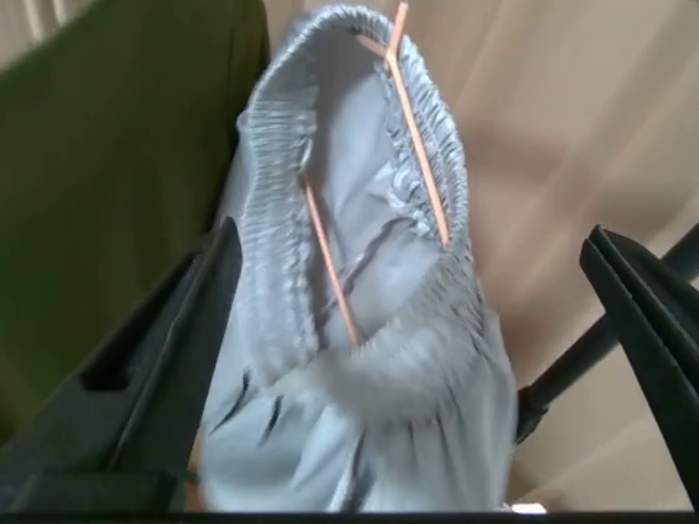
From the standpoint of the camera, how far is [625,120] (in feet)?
1.412

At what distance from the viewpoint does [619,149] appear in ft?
1.484

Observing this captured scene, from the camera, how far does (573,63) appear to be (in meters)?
0.411

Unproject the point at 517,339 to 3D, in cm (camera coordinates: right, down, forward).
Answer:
(25.4, 11.7, 70.2)

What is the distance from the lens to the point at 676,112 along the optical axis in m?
0.412

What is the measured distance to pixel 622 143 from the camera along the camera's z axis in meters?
0.446

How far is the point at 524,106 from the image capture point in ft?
1.490

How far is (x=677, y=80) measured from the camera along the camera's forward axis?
39.2 cm

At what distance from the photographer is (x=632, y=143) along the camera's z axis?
0.444 meters

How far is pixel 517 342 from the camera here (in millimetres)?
707
